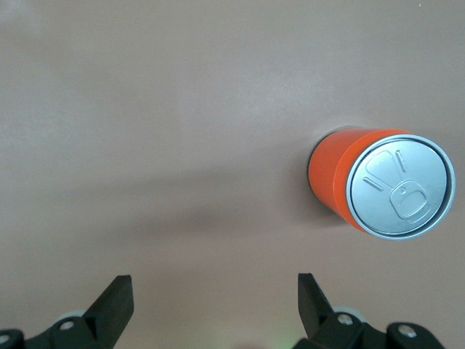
the can at pixel x=386, y=179 physical width (cm) = 16
distance from camera to the can at pixel x=386, y=179 (cm) = 42
